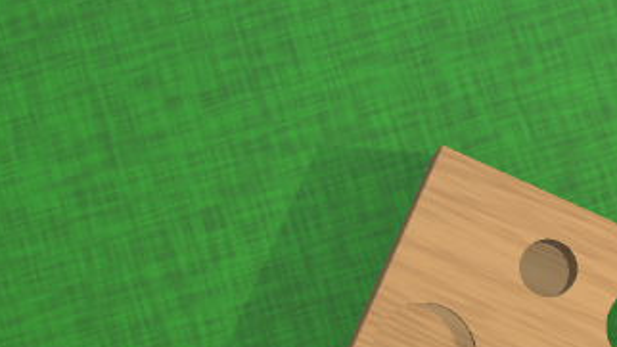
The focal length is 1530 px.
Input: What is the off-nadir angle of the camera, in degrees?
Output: roughly 9 degrees
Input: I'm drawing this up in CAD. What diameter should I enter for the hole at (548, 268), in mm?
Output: roughly 19 mm
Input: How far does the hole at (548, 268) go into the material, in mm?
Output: roughly 12 mm
